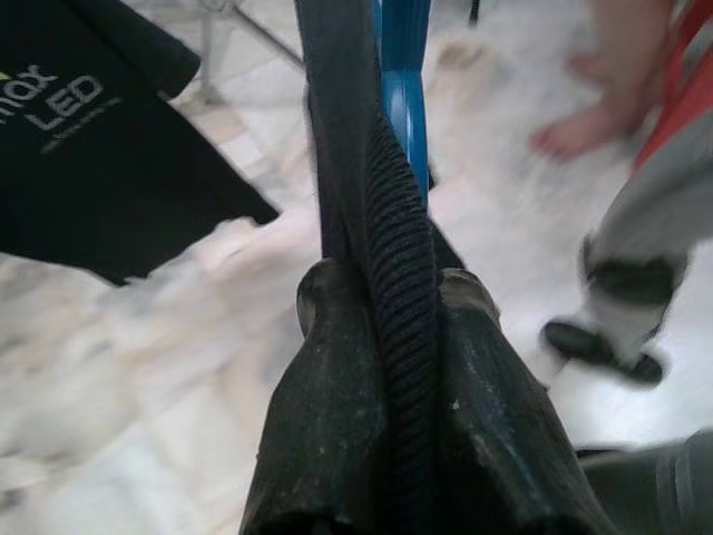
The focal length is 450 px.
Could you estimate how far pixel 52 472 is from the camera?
92.0 centimetres

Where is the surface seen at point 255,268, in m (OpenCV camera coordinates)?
(-0.224, -0.004, 1.003)

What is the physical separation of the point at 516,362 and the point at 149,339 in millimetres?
1057

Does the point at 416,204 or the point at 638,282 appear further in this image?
the point at 638,282

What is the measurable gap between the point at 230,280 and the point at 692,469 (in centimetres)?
88.7

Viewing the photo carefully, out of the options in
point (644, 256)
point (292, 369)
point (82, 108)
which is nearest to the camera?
point (292, 369)

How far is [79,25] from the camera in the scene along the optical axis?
47.0 cm

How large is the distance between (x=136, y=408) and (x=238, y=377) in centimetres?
23.5

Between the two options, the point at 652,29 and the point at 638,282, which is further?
the point at 652,29

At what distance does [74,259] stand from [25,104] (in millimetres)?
328

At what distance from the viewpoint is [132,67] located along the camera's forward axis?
0.531 meters

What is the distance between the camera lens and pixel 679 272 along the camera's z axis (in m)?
0.446

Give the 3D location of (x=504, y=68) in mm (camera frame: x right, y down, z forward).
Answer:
(358, -486, 1073)

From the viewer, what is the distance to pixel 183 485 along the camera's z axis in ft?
2.795

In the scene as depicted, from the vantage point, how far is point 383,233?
6.7 centimetres

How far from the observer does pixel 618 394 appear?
74.6cm

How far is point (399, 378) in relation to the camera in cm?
6.1

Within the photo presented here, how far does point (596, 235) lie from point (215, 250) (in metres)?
0.814

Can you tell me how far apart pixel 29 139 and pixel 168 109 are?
17.6 centimetres

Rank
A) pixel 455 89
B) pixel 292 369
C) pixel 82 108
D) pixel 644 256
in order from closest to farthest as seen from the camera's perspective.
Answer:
pixel 292 369
pixel 644 256
pixel 82 108
pixel 455 89

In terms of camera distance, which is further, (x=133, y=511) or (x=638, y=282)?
(x=133, y=511)

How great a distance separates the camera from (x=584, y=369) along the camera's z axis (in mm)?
770

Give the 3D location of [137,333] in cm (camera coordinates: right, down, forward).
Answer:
(-49.3, 14.5, 100.6)
